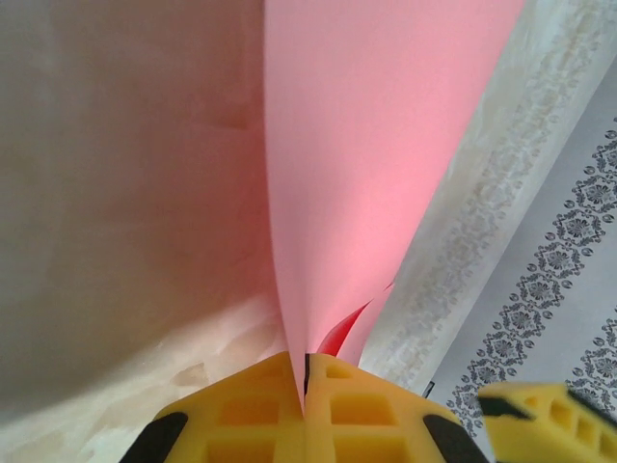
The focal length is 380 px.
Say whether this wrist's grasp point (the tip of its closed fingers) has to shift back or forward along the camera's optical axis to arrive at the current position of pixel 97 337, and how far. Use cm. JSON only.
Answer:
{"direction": "back", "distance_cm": 2.0}

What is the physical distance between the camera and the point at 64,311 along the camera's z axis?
66mm

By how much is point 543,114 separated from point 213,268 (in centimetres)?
33.1

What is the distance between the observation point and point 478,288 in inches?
21.59

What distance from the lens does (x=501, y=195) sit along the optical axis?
338 millimetres

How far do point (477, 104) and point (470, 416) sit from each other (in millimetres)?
681

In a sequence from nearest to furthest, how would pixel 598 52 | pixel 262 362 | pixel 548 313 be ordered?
pixel 262 362
pixel 598 52
pixel 548 313

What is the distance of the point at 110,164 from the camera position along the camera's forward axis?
0.060 meters

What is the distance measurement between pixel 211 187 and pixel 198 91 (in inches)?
0.78

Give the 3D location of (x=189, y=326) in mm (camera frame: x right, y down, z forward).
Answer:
(-28, 23, 93)

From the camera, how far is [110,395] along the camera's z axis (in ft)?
0.274

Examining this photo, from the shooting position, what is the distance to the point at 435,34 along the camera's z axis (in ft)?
0.372

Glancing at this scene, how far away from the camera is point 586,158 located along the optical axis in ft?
1.969

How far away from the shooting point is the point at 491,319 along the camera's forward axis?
0.671 metres

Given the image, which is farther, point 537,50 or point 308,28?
point 537,50

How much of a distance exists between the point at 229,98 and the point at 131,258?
35 millimetres

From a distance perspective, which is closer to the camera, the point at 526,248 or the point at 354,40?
the point at 354,40

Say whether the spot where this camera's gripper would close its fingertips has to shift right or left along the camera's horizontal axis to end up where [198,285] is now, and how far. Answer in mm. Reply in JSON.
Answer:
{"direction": "left", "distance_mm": 25}

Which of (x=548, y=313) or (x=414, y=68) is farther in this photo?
(x=548, y=313)

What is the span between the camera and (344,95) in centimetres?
9.2

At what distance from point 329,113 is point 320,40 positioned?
17mm

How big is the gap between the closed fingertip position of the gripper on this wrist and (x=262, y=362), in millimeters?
14

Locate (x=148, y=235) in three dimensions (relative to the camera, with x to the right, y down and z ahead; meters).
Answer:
(-0.029, 0.000, 0.072)

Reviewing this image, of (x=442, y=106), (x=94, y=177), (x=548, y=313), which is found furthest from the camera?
(x=548, y=313)

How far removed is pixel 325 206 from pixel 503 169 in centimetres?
24.2

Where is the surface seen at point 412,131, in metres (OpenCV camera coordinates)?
(0.038, -0.035, 0.130)

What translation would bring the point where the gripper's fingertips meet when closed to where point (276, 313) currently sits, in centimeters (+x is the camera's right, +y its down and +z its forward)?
(-0.9, -0.9, 2.9)
